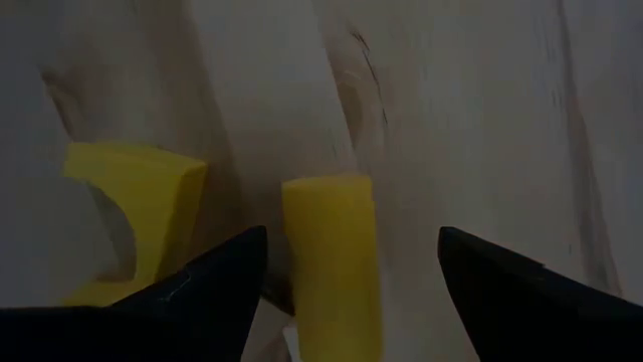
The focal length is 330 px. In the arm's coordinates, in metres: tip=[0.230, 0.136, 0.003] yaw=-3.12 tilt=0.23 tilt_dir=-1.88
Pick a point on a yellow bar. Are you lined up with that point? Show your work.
Yellow bar: pixel (332, 267)
Going straight down, the gripper lands at: (356, 238)
Gap right in the image ≈ -0.009 m
Gap up in the image ≈ -0.005 m
Image right, in the arm's axes = (cos(yaw), sin(yaw)) = (cos(-3.12), sin(-3.12)) = (-1.000, -0.022)
Image up, in the arm's axes = (-sin(yaw), cos(yaw)) = (0.022, -1.000)
Move = gap right × image right + gap up × image up = -0.009 × (-1.000, -0.022) + (-0.005) × (0.022, -1.000) = (0.009, 0.005) m
New position = tip + move = (0.230, 0.136) + (0.009, 0.005) = (0.239, 0.141) m
Distance to move = √(0.009² + 0.005²) = 0.010 m
Lined up (within 0.02 m)? 0.010 < 0.02, so yes
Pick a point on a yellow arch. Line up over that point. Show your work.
Yellow arch: pixel (154, 213)
Going straight down, the gripper lands at: (356, 238)
Gap right in the image ≈ -0.057 m
Gap up in the image ≈ 0.013 m
Image right, in the arm's axes = (cos(yaw), sin(yaw)) = (cos(-3.12), sin(-3.12)) = (-1.000, -0.022)
Image up, in the arm's axes = (-sin(yaw), cos(yaw)) = (0.022, -1.000)
Move = gap right × image right + gap up × image up = -0.057 × (-1.000, -0.022) + 0.013 × (0.022, -1.000) = (0.057, -0.012) m
New position = tip + move = (0.230, 0.136) + (0.057, -0.012) = (0.287, 0.124) m
Distance to move = √(0.057² + (-0.012)²) = 0.058 m
Lined up before the move (within 0.02 m)? 0.058 ≥ 0.02, so no
